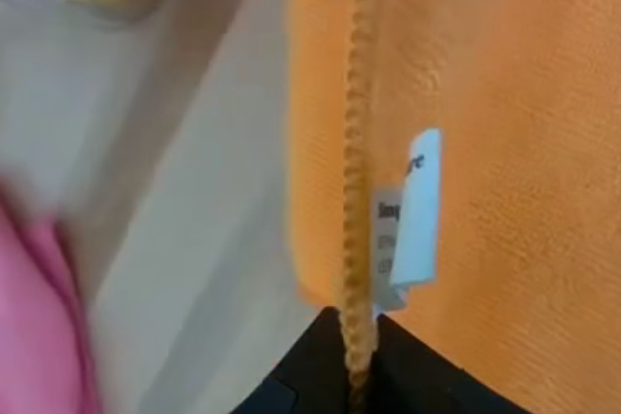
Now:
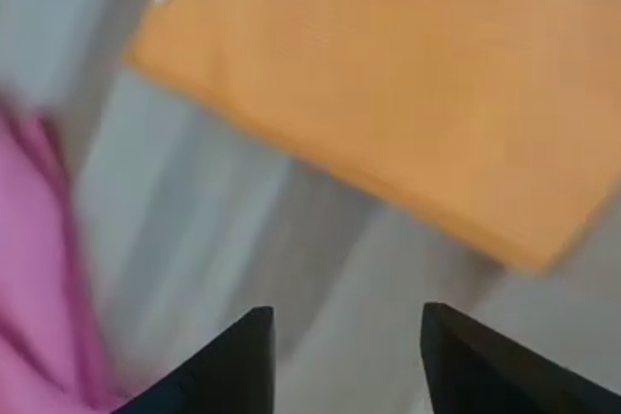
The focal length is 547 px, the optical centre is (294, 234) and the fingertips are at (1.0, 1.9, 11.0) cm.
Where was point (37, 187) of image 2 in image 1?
[47, 299]
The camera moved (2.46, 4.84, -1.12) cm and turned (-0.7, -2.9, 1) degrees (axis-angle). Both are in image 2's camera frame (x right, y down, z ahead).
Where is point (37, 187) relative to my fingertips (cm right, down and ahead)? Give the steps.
Same point in image 1: (47, 299)
Lens distortion: small
Without the rotation = (47, 299) rotated by (0.7, 2.9, -1) degrees = (81, 295)
Disparity in y = 295 - 187 = 108 px
Pixels from centre = 295 - 234 = 61 px
Depth = (focal length * move down - pixels from centre * move ahead) / disparity = (547 * 4.84 - 61 * (-1.12)) / 108 = (2647.48 - (-68.32)) / 108 = 2715.8 / 108 = 25.1 cm
Right of the camera = (x - centre x) * depth / focal length = (37 - 294) * 25.1 / 547 = -11.8 cm
Down from the camera = (y - centre y) * depth / focal length = (187 - 234) * 25.1 / 547 = -2.2 cm
From the fingertips = (right, down, depth) - fingertips = (-11.8, -2.2, 25.1) - (1.0, 1.9, 11.0) = (-12.8, -4.1, 14.1) cm
Between the fingers? no
